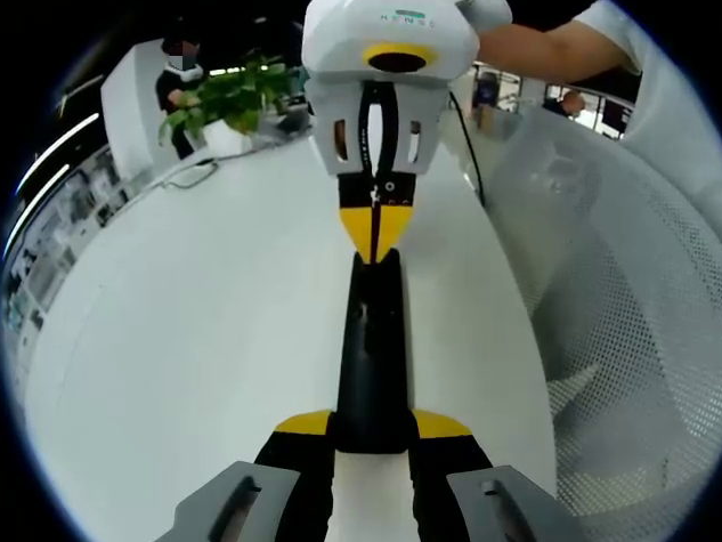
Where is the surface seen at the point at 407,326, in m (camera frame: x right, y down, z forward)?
(0.032, 0.038, 0.159)

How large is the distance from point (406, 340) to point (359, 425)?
0.064 meters

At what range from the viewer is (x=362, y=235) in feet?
0.539

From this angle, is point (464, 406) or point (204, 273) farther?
point (204, 273)

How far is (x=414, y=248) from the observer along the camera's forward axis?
0.714 ft

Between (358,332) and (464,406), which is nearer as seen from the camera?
(464,406)

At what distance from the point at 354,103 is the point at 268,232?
0.182 metres

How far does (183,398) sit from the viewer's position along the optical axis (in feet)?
0.406

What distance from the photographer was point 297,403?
0.126 metres

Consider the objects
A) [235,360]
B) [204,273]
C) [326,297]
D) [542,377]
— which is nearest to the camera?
[542,377]

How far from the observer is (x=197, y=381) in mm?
135

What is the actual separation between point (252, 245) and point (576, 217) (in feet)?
1.076

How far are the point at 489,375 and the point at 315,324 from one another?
0.407 feet

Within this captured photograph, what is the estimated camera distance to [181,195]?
429 millimetres

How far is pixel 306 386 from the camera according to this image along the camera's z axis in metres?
0.134

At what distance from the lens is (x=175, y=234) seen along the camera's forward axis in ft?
0.969

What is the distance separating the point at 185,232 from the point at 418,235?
1.080 feet

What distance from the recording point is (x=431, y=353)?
0.144 metres

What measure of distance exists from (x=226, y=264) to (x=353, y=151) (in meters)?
0.175

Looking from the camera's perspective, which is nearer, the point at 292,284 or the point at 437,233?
the point at 292,284

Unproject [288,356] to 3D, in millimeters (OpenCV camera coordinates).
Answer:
(-50, 56, 150)

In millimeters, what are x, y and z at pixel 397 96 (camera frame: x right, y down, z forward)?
(20, -104, 115)

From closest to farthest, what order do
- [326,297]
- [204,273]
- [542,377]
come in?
[542,377]
[326,297]
[204,273]
